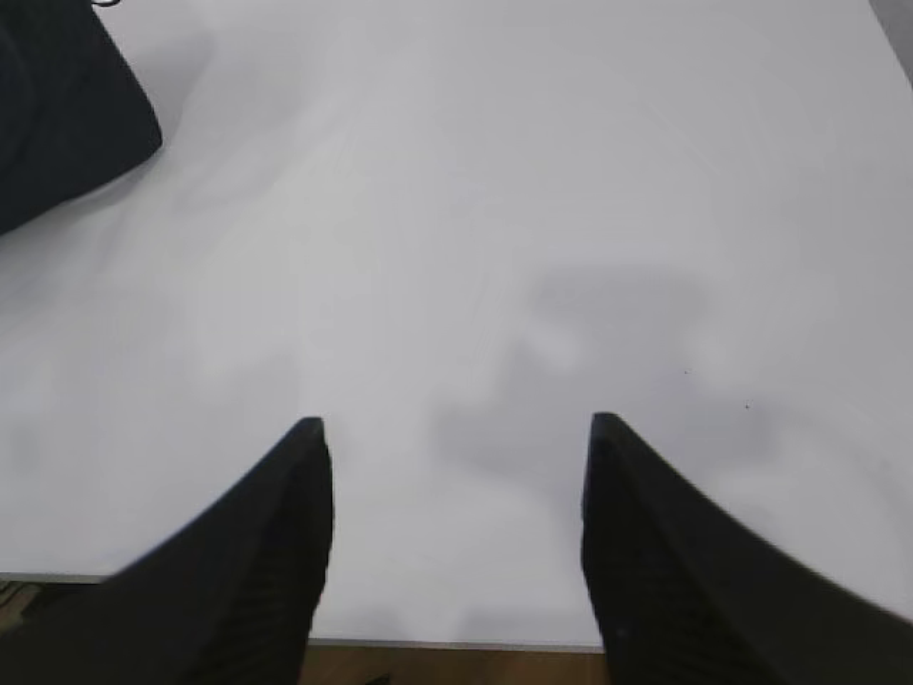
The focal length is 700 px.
Q: How much more must the gripper move forward for its fingers to be level with the bag @ <77, 117>?
A: 0.37 metres
Q: Figure out whether the bag @ <77, 117> lies left or right of the hand.
A: Left
